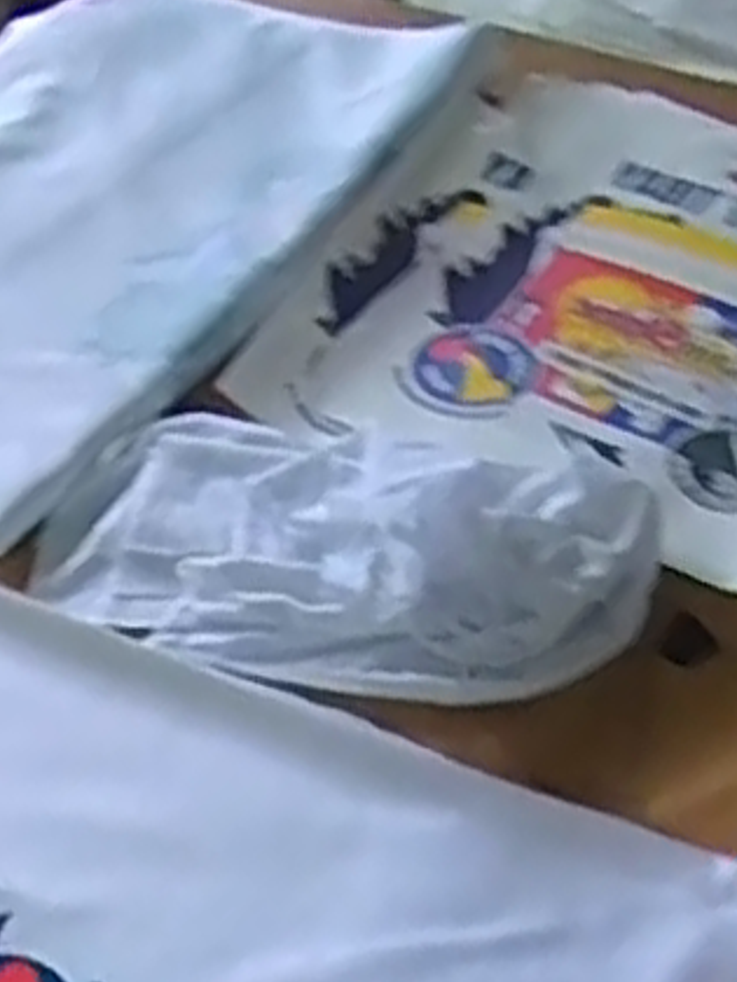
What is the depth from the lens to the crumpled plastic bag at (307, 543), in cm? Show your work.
Edges: (44, 527), (652, 597)
Physical size across the line of sight ≈ 31.6 cm
Size in the image = √((652 - 44)² + (597 - 527)²) = 612 px
Focal length ≈ 1490 px
Depth = focal length × physical size / size in the image = 1490 × 31.6 / 612 = 76.9 cm
